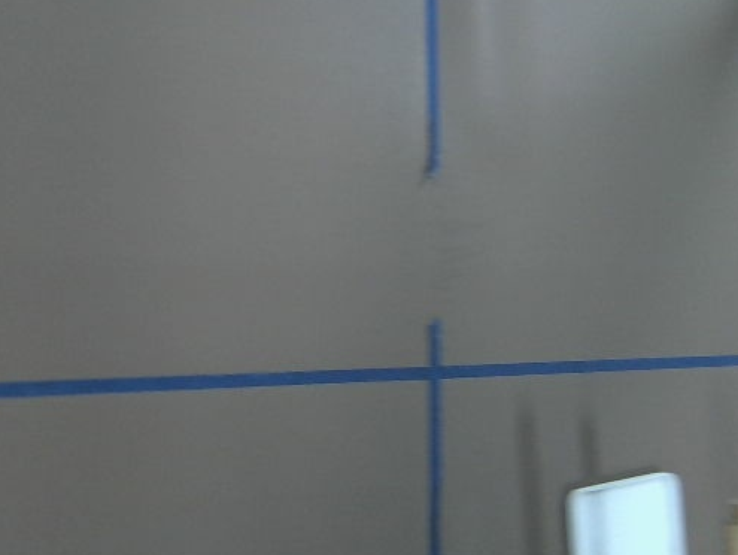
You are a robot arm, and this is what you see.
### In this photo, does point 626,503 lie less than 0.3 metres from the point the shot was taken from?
no

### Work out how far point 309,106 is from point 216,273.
approx. 0.143 metres

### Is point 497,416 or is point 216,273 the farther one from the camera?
point 497,416

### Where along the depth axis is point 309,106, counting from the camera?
approx. 0.514 metres

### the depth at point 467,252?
approx. 0.555 metres

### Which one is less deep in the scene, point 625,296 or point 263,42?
point 263,42

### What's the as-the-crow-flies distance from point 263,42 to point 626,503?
approx. 0.474 metres

